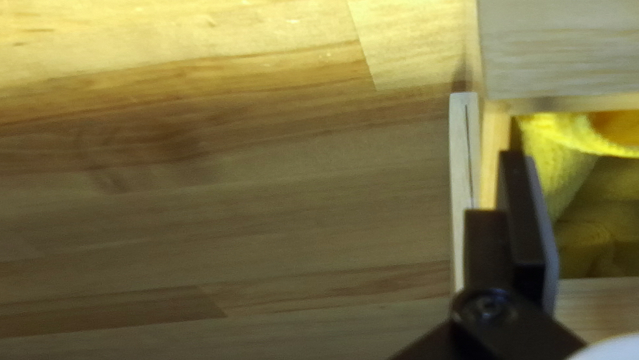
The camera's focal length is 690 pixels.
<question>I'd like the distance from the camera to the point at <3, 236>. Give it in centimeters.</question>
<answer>Roughly 36.2 cm from the viewpoint.</answer>
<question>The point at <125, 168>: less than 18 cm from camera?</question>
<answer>No</answer>
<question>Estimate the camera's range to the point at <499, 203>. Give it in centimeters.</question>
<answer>About 12.4 cm from the camera.</answer>
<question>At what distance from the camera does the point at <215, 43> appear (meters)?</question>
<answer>0.243 m.</answer>
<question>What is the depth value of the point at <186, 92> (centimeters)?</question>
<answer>Maybe 26.5 cm.</answer>
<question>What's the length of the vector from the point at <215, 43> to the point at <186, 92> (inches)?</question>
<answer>Around 1.2 in, point to point.</answer>
